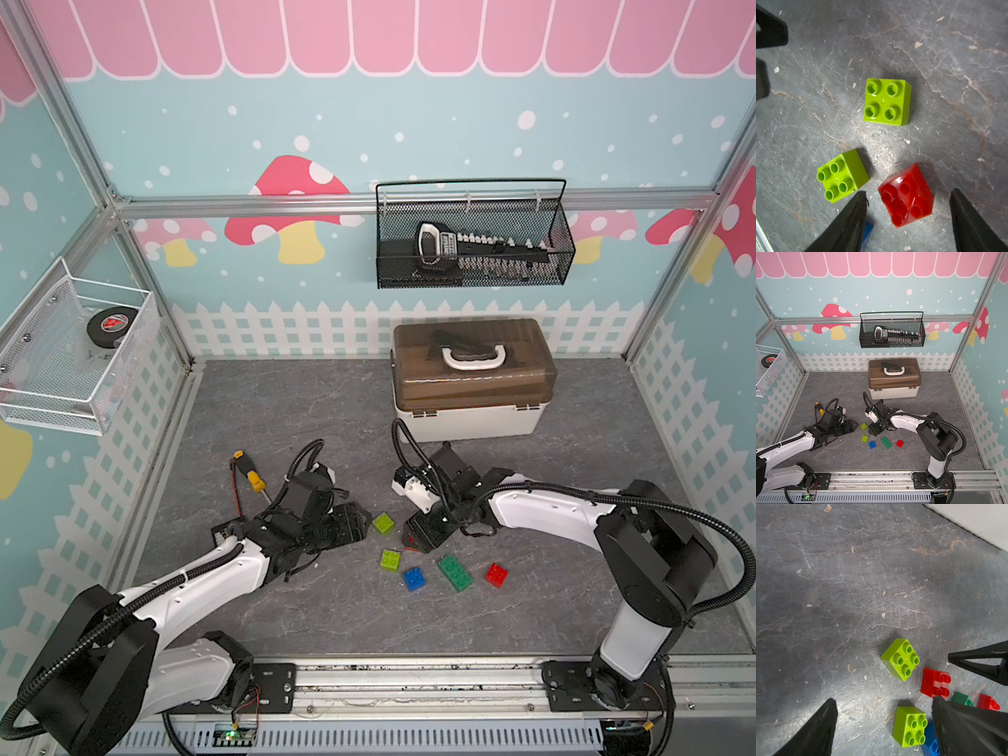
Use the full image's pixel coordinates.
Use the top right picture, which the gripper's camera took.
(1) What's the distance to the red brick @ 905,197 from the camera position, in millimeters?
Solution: Estimated at 101 millimeters.
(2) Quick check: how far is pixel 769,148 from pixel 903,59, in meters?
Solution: Straight line: 0.188 meters.
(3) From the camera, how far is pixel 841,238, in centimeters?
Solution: Looks like 8.0 centimeters.
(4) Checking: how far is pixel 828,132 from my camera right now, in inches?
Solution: It's about 6.2 inches away.
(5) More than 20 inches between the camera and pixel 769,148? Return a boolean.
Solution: False
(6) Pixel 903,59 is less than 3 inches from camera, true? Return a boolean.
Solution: False
